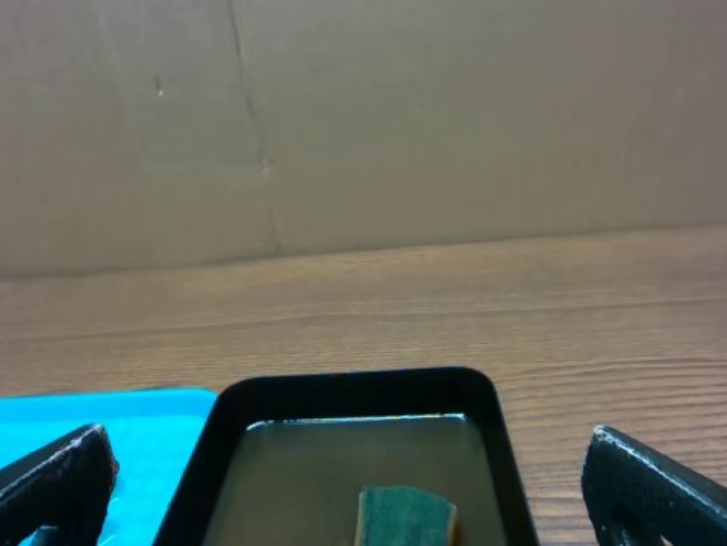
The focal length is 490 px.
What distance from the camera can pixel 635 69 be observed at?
20.82 inches

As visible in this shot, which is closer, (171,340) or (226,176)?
(171,340)

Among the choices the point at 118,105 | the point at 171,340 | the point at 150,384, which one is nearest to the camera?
the point at 150,384

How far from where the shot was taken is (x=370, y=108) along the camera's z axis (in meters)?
0.560

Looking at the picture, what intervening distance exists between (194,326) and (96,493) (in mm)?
442

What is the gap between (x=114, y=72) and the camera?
1.797 feet

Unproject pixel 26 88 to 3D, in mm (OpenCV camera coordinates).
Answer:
(-398, -217, 559)

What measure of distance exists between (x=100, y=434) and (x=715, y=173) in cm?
68.3

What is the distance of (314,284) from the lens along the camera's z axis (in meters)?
0.568

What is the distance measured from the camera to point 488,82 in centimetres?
54.2

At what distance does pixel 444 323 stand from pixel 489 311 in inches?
1.88

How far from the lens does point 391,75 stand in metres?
0.542

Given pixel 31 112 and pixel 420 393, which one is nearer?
pixel 420 393

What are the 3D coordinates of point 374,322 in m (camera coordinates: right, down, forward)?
(0.011, 0.048, 0.480)

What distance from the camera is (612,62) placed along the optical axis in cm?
52.7

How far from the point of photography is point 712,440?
1.029ft

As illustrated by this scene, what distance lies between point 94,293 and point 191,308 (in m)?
0.164

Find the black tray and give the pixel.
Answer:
(350, 493)
